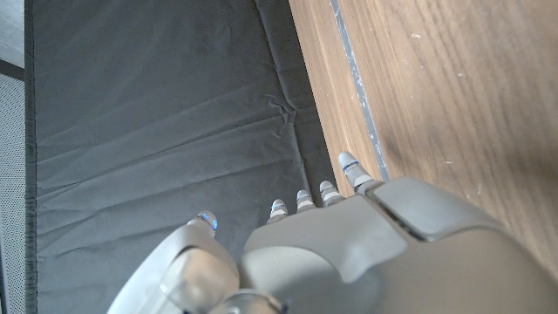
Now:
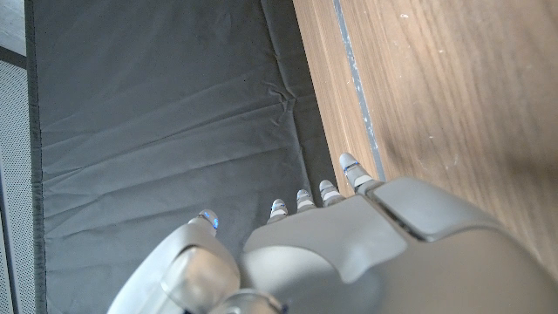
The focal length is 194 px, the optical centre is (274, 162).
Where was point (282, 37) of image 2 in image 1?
[282, 50]
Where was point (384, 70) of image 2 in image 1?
[393, 89]
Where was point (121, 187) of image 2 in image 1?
[118, 202]
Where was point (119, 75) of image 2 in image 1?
[118, 88]
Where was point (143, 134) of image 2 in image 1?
[141, 148]
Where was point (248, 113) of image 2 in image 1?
[249, 126]
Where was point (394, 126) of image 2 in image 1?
[404, 146]
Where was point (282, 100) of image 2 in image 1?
[282, 112]
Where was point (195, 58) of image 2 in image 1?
[195, 70]
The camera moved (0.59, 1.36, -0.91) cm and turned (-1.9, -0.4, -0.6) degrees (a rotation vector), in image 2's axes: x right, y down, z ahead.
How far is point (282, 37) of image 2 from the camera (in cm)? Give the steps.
Match in image 1: (282, 50)
Lens distortion: small, but non-square pixels can throw off triangulation
Depth by eye: about 52.5 cm
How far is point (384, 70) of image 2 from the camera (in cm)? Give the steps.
Match in image 1: (393, 89)
Lens distortion: small, but non-square pixels can throw off triangulation
Depth by eye: about 18.2 cm
